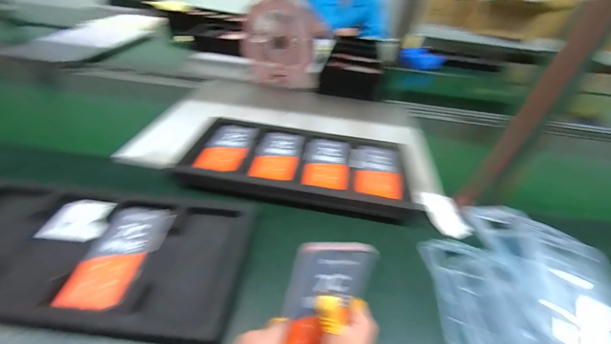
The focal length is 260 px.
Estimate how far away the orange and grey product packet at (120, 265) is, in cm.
41.0
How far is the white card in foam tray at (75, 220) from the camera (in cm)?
46.0
